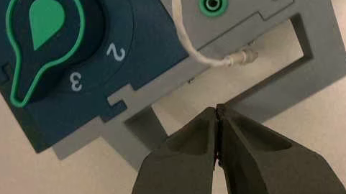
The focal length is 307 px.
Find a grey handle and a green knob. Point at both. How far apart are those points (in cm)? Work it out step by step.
Grey handle: at (320, 63), depth: about 14.4 cm
Green knob: at (43, 44), depth: about 14.9 cm
Offset in the image plane: about 13.4 cm
Depth offset = 14.9 - 14.4 = 0.5 cm
Total distance = sqrt(offset in the image plane^2 + depth offset^2) = sqrt(13.4^2 + 0.5^2) = 13.4 cm
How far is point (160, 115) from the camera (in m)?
0.249
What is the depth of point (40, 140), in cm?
17.5
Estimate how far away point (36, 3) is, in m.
0.147
